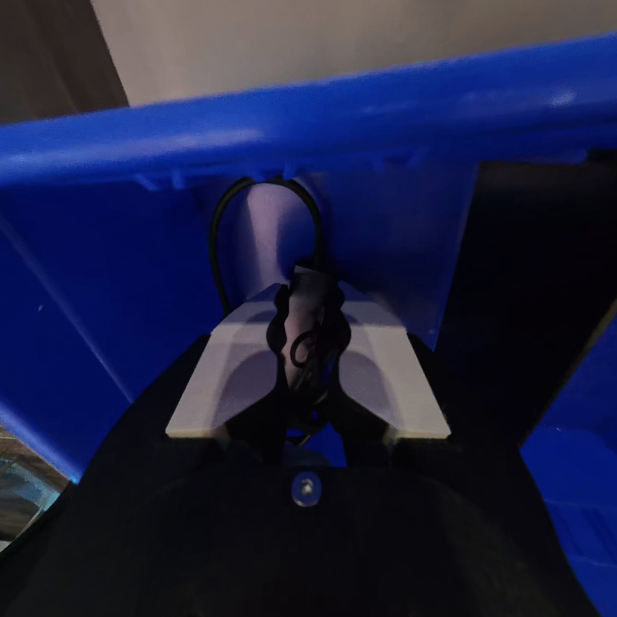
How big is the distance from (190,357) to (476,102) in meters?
0.088

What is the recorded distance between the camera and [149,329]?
0.107 metres

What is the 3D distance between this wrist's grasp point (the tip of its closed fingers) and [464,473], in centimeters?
10.4

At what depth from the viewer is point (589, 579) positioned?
13.7cm

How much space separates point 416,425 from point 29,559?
1013mm

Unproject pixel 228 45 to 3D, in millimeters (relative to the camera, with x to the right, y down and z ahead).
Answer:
(-30, -99, 97)

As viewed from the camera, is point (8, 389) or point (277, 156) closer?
point (277, 156)

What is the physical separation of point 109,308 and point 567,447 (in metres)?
0.287

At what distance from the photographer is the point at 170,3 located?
0.303 feet

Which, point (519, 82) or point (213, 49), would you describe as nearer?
point (519, 82)

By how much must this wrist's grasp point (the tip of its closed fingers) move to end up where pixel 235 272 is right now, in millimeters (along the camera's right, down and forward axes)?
(-43, -10, 7)

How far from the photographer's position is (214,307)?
5.99 inches

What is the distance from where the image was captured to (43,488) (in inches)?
97.17

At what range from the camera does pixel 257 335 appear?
0.300 feet

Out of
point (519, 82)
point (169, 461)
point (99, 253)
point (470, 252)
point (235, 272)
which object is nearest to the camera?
point (519, 82)

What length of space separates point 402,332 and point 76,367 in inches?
4.21

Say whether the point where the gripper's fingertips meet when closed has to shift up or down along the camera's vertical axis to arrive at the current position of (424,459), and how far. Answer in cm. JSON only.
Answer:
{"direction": "down", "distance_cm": 4.4}

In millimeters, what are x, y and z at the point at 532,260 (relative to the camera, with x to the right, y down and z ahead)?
(65, -14, 75)

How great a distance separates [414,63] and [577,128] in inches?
3.46

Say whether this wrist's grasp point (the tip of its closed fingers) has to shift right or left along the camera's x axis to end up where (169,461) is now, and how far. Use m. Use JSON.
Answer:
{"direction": "left", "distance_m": 0.031}

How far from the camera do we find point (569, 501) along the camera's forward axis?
0.524ft

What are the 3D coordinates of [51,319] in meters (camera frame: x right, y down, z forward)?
(-0.073, 0.003, 0.074)

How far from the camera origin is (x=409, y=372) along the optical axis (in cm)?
7.8

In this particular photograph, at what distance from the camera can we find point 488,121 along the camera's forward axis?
3.3cm

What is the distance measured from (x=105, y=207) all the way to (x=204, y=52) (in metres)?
0.071

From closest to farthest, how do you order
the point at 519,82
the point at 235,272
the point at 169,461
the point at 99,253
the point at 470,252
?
1. the point at 519,82
2. the point at 169,461
3. the point at 99,253
4. the point at 470,252
5. the point at 235,272

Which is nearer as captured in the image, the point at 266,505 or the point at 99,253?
the point at 266,505
